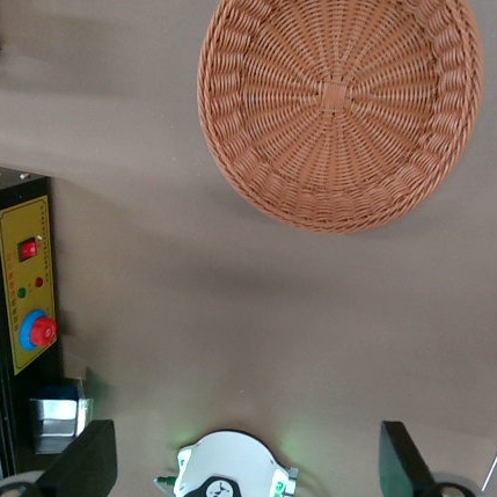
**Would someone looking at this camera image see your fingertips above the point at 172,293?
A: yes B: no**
B

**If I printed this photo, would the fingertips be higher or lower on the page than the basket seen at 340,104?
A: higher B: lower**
B

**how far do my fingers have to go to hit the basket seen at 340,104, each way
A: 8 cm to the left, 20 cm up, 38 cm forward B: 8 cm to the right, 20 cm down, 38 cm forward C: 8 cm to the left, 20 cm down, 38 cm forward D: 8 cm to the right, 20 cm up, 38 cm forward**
D

